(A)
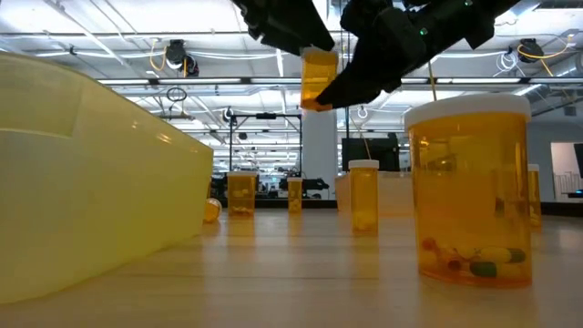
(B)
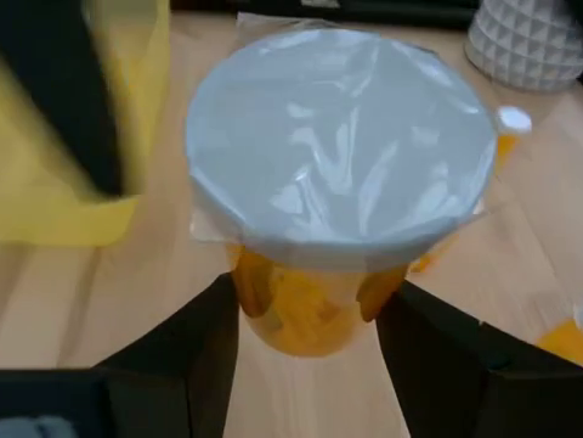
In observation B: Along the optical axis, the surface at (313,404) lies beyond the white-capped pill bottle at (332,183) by one hundred seventy millimetres.
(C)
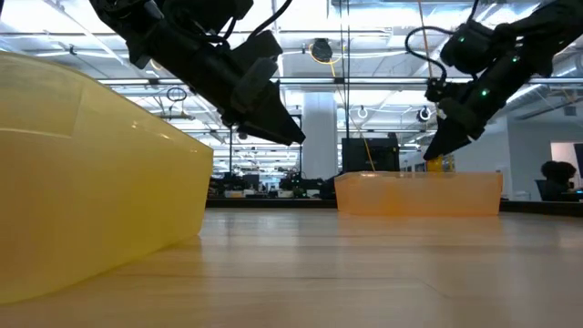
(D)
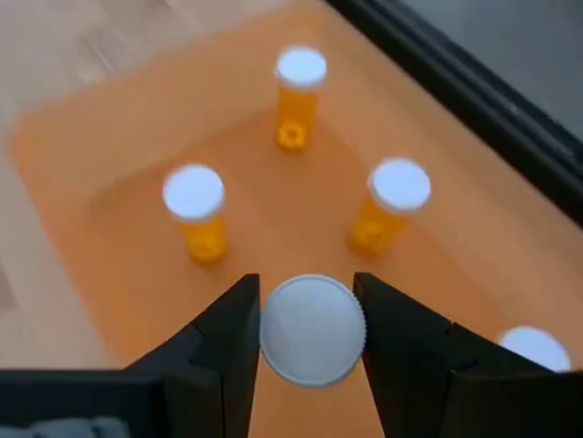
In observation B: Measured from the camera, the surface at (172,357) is sixty-one millimetres away.
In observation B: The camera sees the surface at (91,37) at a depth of sixty-two millimetres.
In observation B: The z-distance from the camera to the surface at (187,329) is seventy-one millimetres.
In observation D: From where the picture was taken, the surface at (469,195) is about two hundred fifty-two millimetres away.
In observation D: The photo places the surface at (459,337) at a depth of seventy millimetres.
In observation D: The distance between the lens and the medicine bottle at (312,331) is ninety millimetres.
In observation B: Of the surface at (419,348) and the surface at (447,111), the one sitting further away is the surface at (419,348).
